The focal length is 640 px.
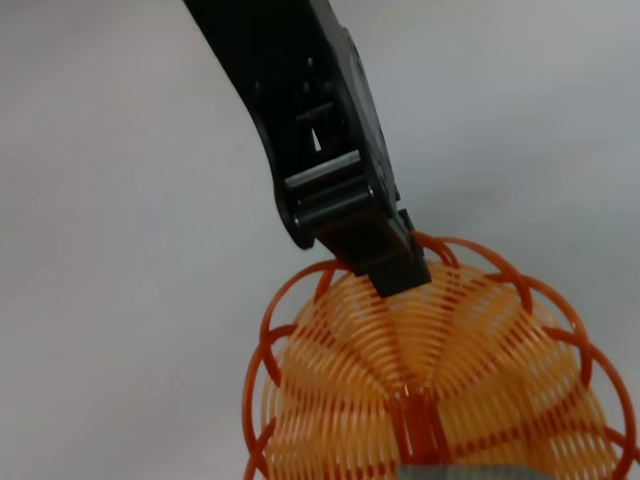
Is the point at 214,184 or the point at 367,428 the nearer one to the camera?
the point at 367,428

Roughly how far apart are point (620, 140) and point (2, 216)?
0.346 m

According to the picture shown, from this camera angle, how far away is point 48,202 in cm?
36.2

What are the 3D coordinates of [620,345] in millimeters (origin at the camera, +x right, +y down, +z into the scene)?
(152, 53, 335)

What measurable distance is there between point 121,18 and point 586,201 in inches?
11.46

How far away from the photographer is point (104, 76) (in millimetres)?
381

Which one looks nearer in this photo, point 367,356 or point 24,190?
point 367,356

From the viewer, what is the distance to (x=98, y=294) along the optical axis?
348 mm

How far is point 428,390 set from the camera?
0.203 metres

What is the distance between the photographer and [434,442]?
199 millimetres

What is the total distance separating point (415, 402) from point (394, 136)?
195 mm

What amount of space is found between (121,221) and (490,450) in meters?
0.240

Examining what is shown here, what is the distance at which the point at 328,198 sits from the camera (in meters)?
0.133

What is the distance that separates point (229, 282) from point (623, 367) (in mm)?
206

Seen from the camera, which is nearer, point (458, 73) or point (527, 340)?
point (527, 340)

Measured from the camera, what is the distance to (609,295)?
0.341 metres

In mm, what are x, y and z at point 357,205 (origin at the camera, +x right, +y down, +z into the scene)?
(8, -7, 132)

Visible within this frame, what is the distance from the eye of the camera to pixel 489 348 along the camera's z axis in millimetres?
198

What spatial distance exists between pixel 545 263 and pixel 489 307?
0.164 meters

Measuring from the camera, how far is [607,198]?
0.353m

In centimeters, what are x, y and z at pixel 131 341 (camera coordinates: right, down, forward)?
(-10.1, 5.4, 34.1)
